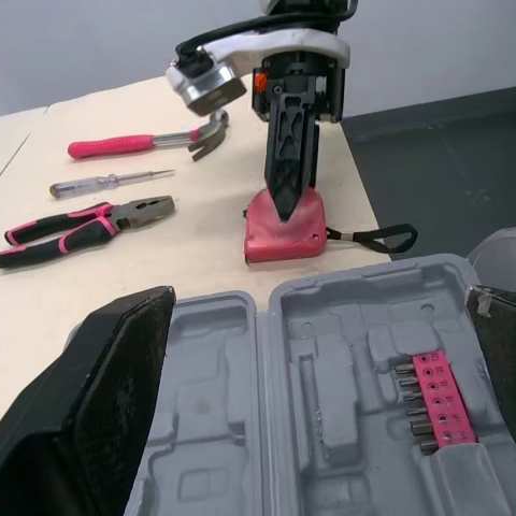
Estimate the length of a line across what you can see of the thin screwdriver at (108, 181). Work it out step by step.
Actual span ≈ 12.6 cm
Endpoints: (51, 192), (172, 170)
Apparent span = √((172 - 51)² + (192 - 170)²) = 123 px
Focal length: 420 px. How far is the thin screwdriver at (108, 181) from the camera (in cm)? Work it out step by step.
Depth = focal length · actual span / apparent span = 420 · 12.6 / 123 = 43.0 cm
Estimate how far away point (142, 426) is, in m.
0.077
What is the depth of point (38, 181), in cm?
46.0
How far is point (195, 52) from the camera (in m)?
0.251
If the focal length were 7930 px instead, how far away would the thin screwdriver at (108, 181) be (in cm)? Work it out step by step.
Depth = focal length · actual span / apparent span = 7930 · 12.6 / 123 = 812.3 cm
